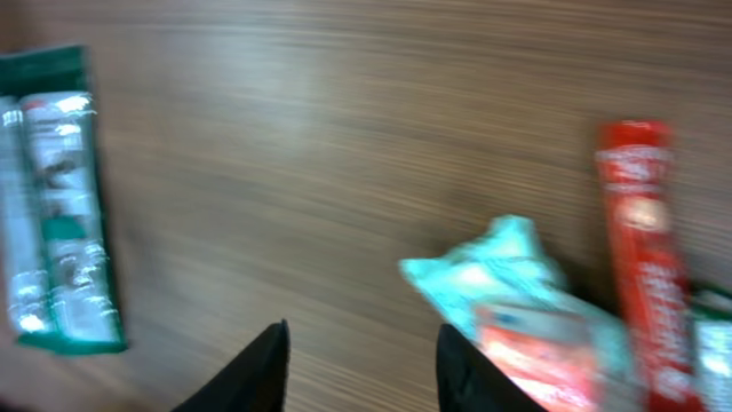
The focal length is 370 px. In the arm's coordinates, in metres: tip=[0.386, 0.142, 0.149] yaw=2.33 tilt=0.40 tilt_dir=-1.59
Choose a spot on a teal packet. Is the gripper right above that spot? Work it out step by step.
Teal packet: pixel (44, 79)
Spot straight below the gripper: (432, 223)
Error right in the image ≈ -0.348 m
Error up in the image ≈ 0.108 m
Image right, in the arm's axes = (cos(yaw), sin(yaw)) = (cos(2.33), sin(2.33)) = (-0.688, 0.725)
Image up, in the arm's axes = (-sin(yaw), cos(yaw)) = (-0.725, -0.688)
Move = error right · image right + error up · image up = -0.348 · (-0.688, 0.725) + 0.108 · (-0.725, -0.688) = (0.161, -0.327) m
Goal = tip + move = (0.386, 0.142) + (0.161, -0.327) = (0.547, -0.185) m
Length of the move = √(0.161² + (-0.327)²) = 0.364 m
Lined up (within 0.02 m)? 0.364 ≥ 0.02, so no
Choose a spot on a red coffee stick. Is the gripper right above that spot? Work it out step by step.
Red coffee stick: pixel (634, 155)
Spot straight below the gripper: (432, 223)
Error right in the image ≈ 0.105 m
Error up in the image ≈ 0.047 m
Image right, in the arm's axes = (cos(yaw), sin(yaw)) = (cos(2.33), sin(2.33)) = (-0.688, 0.725)
Image up, in the arm's axes = (-sin(yaw), cos(yaw)) = (-0.725, -0.688)
Move = error right · image right + error up · image up = 0.105 · (-0.688, 0.725) + 0.047 · (-0.725, -0.688) = (-0.106, 0.044) m
Goal = tip + move = (0.386, 0.142) + (-0.106, 0.044) = (0.280, 0.186) m
Length of the move = √((-0.106)² + 0.044²) = 0.115 m
Lined up (within 0.02 m)? 0.115 ≥ 0.02, so no
